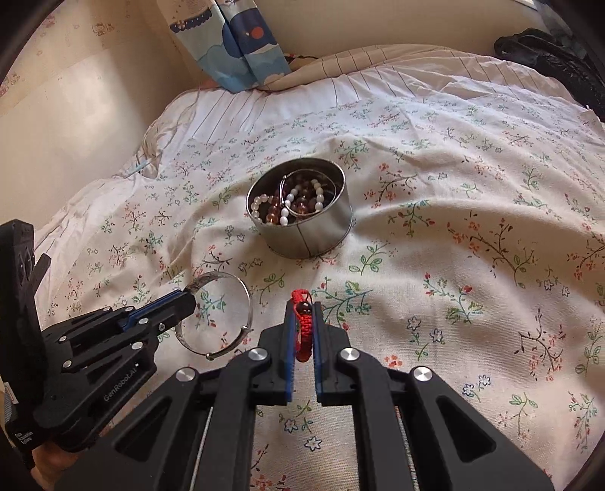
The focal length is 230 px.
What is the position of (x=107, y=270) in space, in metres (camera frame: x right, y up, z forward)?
(-0.341, -0.030, 0.298)

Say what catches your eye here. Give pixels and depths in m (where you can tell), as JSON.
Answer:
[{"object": "red cord bracelet", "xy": [302, 328]}, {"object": "flowered bedspread", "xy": [453, 226], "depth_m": 0.159}]

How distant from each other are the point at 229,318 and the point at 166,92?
1151mm

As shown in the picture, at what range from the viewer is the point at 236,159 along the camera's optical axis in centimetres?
42.0

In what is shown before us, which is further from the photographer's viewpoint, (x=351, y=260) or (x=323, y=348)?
(x=351, y=260)

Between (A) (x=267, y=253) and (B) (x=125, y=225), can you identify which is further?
(B) (x=125, y=225)

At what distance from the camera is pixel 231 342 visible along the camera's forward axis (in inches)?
6.91

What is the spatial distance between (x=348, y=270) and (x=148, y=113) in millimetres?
1064

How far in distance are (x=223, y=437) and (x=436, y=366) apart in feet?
0.417

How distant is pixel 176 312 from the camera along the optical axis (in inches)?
5.56

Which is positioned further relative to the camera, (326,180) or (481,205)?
(326,180)

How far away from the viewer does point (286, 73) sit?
693 mm

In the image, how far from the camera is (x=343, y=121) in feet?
1.248

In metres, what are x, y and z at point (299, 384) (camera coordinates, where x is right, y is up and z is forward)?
(-0.003, -0.085, 0.135)

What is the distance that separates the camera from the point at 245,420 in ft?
0.163

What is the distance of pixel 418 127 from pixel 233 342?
332mm

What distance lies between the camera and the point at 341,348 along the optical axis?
85mm

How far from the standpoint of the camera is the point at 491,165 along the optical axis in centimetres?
17.7
